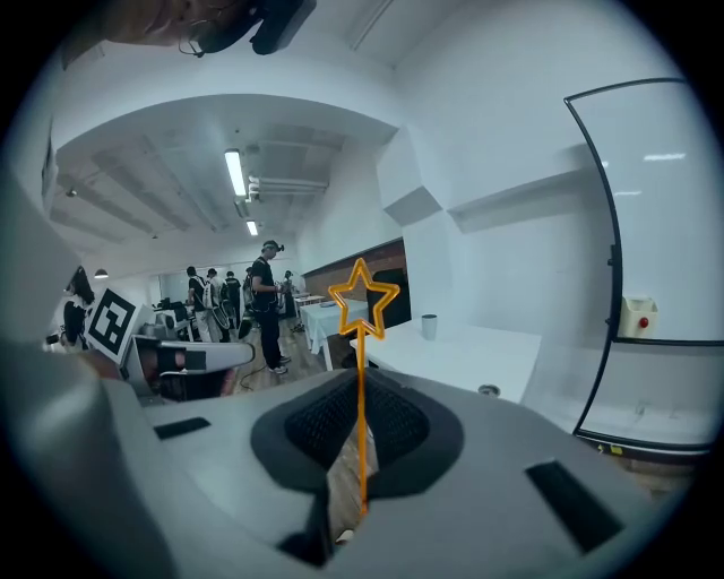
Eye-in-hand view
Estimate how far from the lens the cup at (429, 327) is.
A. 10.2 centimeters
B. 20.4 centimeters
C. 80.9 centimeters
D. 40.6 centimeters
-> C.
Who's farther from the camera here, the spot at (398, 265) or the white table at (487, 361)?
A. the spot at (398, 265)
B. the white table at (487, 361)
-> A.
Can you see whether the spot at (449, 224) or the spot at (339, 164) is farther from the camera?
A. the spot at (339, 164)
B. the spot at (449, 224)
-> A.
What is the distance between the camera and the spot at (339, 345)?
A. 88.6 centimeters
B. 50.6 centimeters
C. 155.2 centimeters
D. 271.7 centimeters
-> D.
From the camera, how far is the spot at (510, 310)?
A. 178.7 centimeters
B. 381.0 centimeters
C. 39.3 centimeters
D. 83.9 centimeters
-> D.
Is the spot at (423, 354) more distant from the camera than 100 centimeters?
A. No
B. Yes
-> A.
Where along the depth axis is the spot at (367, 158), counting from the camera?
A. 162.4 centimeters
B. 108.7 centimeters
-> A.
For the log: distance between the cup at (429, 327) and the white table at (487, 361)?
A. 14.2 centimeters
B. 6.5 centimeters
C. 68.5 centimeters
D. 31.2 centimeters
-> D.
